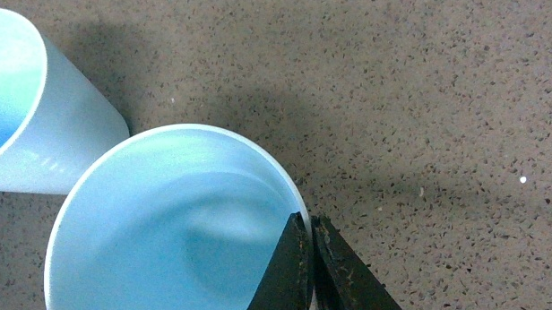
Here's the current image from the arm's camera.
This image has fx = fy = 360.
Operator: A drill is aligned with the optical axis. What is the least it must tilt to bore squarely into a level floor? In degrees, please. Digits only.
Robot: 17
